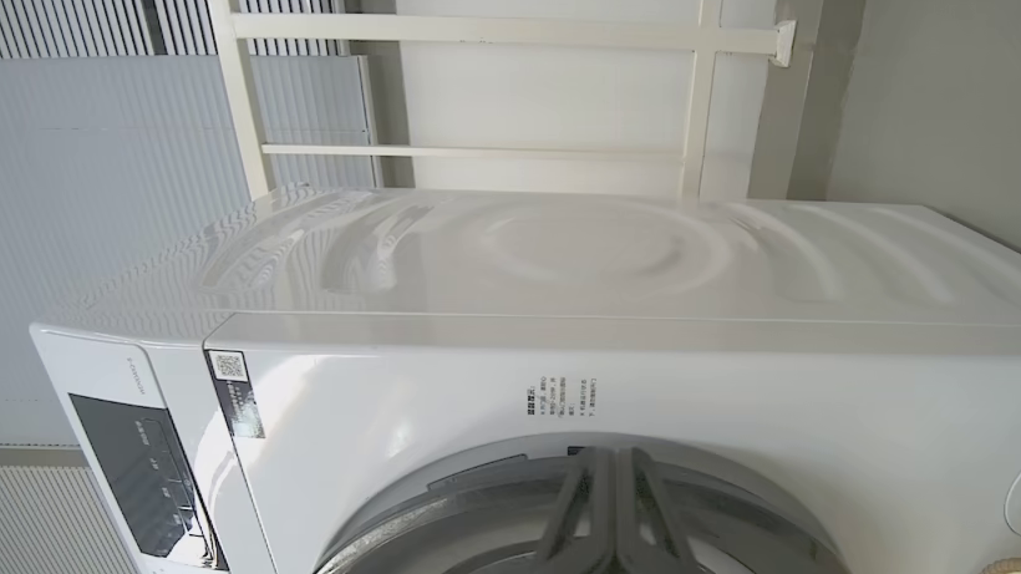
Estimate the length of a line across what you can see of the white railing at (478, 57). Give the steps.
Physical size ≈ 91.3 cm
Edges: (219, 57), (788, 57)
Size in the image = 788 - 219 = 569 px
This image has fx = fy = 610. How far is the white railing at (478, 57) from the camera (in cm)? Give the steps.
Depth = focal length * physical size / size in the image = 610 * 91.3 / 569 = 97.9 cm
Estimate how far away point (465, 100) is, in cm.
103.7
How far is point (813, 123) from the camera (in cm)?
99.3
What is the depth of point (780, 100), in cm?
105.1
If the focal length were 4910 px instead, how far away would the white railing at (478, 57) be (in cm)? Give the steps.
Depth = focal length * physical size / size in the image = 4910 * 91.3 / 569 = 787.8 cm
